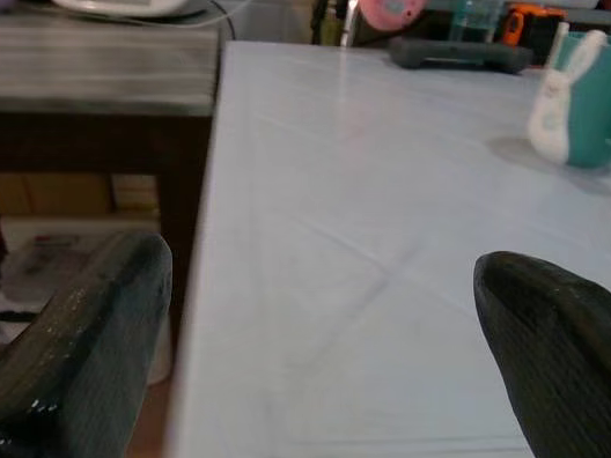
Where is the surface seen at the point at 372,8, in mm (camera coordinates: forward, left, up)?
(687, -97, 322)

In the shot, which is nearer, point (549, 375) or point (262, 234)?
point (549, 375)

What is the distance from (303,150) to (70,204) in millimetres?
819

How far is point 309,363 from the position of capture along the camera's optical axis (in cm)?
17.3

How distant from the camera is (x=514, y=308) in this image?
8.6cm

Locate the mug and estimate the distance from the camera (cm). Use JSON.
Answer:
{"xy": [605, 115], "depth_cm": 33.5}

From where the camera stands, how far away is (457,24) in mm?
750

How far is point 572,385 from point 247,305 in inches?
5.64

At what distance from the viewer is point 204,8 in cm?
88.5

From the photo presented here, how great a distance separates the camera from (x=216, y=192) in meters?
0.286

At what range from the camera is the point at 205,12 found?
916 mm

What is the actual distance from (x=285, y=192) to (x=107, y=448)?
23.2 cm

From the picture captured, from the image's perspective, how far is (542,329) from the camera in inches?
3.03

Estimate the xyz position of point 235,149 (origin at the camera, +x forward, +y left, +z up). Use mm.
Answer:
(350, 52, 59)

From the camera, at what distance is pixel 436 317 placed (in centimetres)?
20.3

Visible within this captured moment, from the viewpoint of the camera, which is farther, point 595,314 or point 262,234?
point 262,234

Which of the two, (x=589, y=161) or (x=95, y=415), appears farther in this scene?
(x=589, y=161)
